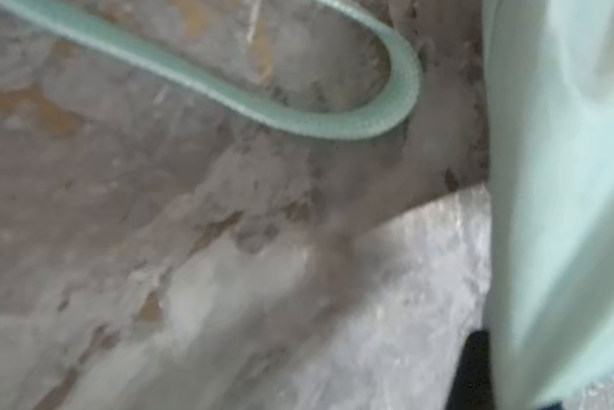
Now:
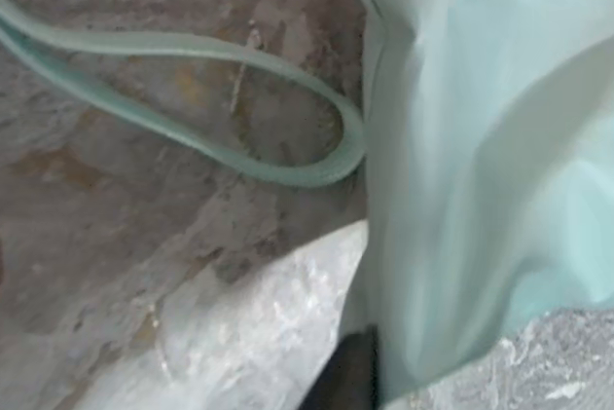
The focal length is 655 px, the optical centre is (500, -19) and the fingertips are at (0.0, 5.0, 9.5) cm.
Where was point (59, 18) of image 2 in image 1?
out of view
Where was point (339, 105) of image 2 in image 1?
[384, 39]
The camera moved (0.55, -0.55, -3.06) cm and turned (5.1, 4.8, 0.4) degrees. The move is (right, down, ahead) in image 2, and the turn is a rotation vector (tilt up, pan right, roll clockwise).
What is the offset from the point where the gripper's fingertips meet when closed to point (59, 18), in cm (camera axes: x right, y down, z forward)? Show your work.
In image 1: out of view, so can't triangulate
Depth by eye ≈ 10.6 cm
Right of the camera = (x − centre x) × depth / focal length = (59 − 500) × 10.6 / 655 = -7.1 cm
Down from the camera = (y − centre y) × depth / focal length = (18 − (-19)) × 10.6 / 655 = 0.6 cm
From the fingertips = (right, down, depth) − fingertips = (-7.1, 0.6, 10.6) − (0.0, 5.0, 9.5) = (-7.1, -4.4, 1.1) cm
If I closed now, would that point be between the fingertips? no
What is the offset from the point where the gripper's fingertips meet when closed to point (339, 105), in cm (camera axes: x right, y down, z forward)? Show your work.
In image 1: (384, 39)
Lens distortion: small
With the camera's turn undone = (384, 39) rotated by (-5.1, -4.8, -0.4) degrees = (325, 101)
Parallax in x = 325 − 339 = -14 px
Pixels from centre = 325 − 500 = -175 px
Depth = (focal length × move right − pixels from centre × move ahead) / parallax = (655 × 0.55 − (-175) × (-3.06)) / (-14) = (360.25 − 535.5) / (-14) = -175.25 / (-14) = 12.5 cm
Right of the camera ≈ -3.1 cm
Down from the camera ≈ 2.2 cm
From the fingertips = (right, down, depth) − fingertips = (-3.1, 2.2, 12.5) − (0.0, 5.0, 9.5) = (-3.1, -2.8, 3.0) cm
If I closed now, would that point be between the fingertips? no
